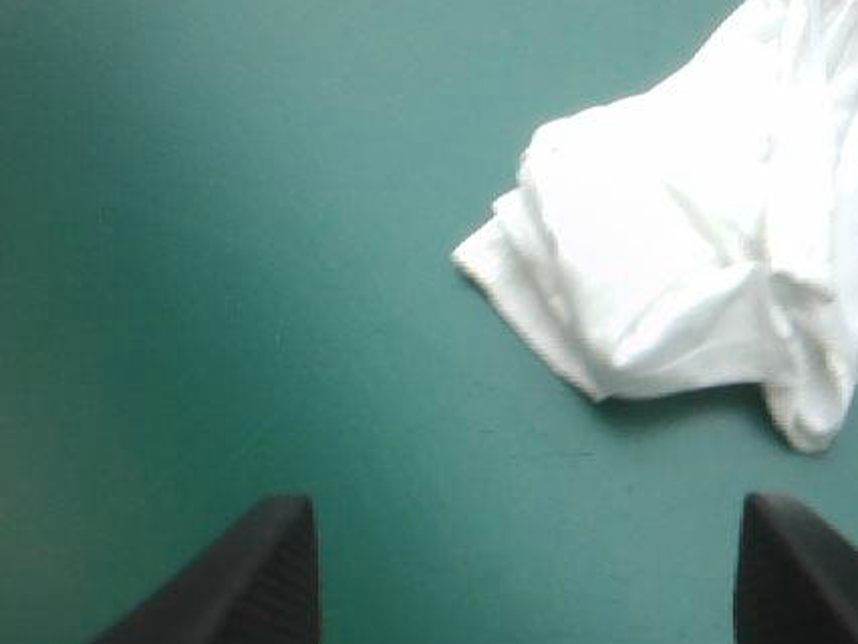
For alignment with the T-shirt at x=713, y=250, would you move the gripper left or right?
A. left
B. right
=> B
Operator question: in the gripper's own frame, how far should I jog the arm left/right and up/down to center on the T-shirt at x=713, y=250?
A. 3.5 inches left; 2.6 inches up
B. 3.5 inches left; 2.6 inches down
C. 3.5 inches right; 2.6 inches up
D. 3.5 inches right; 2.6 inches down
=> D
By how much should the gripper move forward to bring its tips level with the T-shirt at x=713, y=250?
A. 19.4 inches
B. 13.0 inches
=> B
